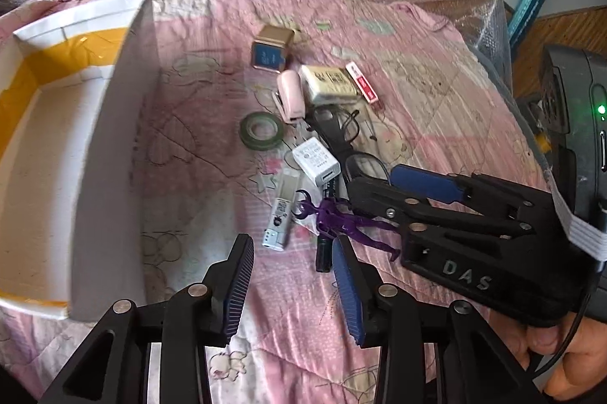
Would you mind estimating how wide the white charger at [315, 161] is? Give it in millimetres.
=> roughly 33 mm
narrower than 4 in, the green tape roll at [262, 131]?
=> Yes
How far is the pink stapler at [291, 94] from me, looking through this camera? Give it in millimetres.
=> 278 mm from the camera.
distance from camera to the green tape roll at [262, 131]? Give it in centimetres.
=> 28 cm.
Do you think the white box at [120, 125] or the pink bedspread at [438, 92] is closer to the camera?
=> The white box is nearer.
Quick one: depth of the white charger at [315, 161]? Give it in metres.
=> Close to 0.25 m.
